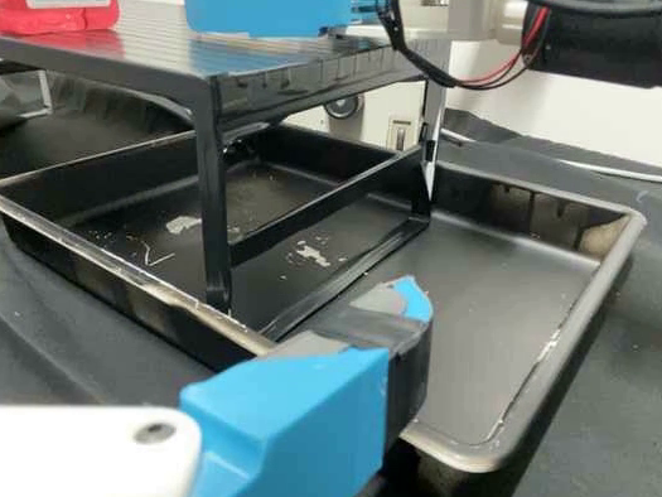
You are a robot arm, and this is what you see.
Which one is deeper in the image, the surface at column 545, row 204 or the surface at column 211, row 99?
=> surface at column 545, row 204
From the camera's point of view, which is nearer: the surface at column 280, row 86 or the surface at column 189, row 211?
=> surface at column 280, row 86
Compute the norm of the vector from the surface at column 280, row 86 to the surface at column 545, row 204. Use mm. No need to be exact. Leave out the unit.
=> 251
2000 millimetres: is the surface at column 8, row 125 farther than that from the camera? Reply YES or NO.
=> NO
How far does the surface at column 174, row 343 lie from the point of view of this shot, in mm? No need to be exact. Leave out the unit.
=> 308
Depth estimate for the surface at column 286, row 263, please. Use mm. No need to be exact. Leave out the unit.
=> 396
